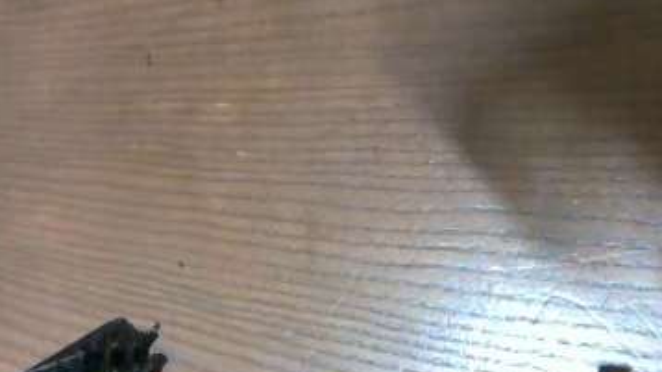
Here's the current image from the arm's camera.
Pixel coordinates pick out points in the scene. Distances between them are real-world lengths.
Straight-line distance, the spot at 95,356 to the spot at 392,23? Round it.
approx. 11cm
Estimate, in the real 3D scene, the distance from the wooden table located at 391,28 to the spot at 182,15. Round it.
approx. 8cm
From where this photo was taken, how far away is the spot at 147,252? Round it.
approx. 23cm
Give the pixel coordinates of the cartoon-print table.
I don't see any cartoon-print table in this image.
